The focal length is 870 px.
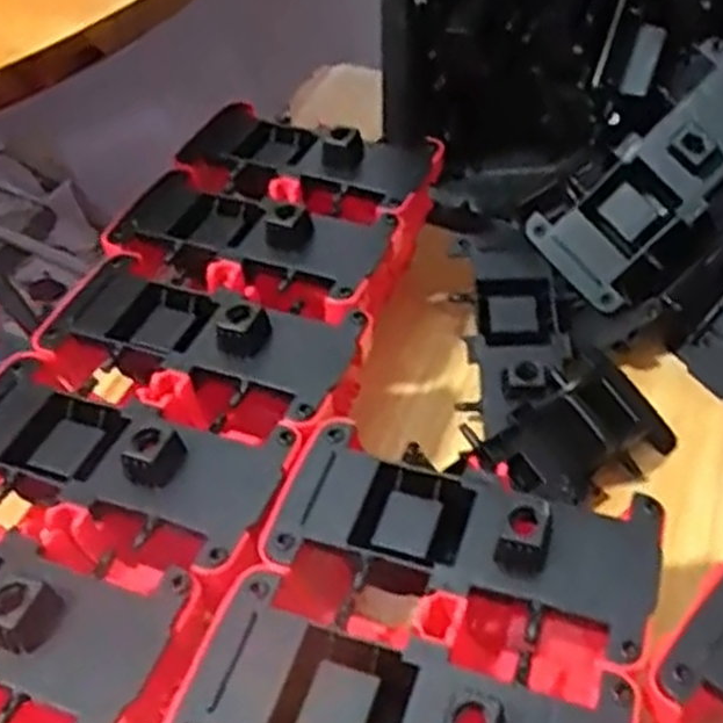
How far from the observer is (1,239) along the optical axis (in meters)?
1.49

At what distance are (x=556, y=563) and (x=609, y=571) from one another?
20mm

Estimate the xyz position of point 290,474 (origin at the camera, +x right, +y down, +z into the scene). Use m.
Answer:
(-0.030, 0.048, 0.369)

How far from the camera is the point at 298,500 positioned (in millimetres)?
360

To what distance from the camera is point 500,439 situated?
1.497 feet

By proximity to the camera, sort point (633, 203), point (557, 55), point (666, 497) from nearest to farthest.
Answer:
point (666, 497), point (633, 203), point (557, 55)

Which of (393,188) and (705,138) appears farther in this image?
(393,188)

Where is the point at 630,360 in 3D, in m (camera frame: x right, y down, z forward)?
(0.164, -0.001, 0.527)

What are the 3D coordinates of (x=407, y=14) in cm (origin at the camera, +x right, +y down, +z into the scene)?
(2.9, -21.4, 54.7)

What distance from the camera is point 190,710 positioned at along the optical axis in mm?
297

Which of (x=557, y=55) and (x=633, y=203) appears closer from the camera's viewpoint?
(x=633, y=203)

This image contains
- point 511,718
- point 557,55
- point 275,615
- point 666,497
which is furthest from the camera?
point 557,55

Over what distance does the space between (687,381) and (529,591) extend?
24.6cm

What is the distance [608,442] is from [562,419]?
3.0 centimetres

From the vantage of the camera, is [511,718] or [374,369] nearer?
[511,718]

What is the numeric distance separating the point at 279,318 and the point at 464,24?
10.21 inches

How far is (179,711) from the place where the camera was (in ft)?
0.97

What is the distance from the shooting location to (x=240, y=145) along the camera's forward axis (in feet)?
1.82

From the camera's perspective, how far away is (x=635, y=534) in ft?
1.12

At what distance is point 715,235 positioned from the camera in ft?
1.63

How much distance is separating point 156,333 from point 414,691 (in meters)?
0.23

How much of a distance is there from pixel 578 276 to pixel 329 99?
0.36 meters

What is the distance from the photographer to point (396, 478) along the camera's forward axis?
369mm
